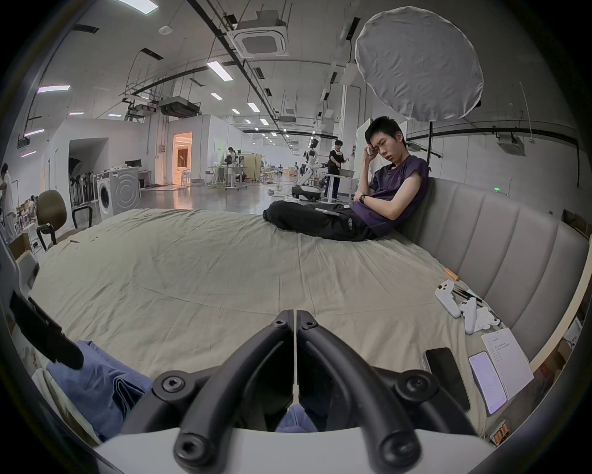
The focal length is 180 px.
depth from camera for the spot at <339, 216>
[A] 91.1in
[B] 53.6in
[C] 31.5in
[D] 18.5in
C
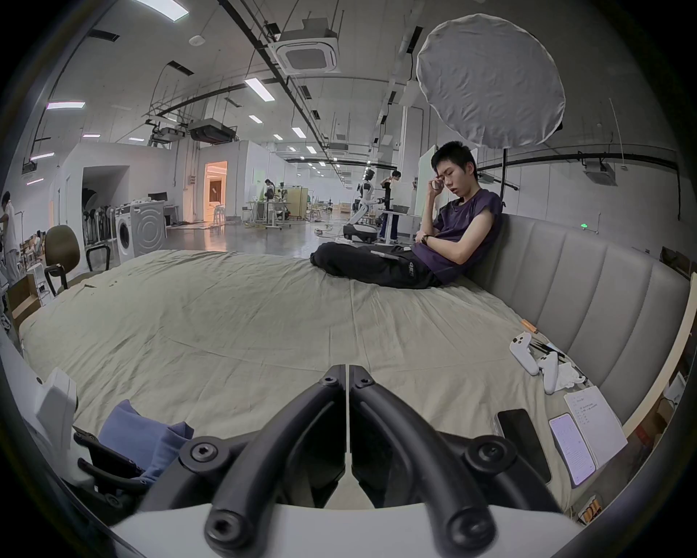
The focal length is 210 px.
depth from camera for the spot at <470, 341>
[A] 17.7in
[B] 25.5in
A
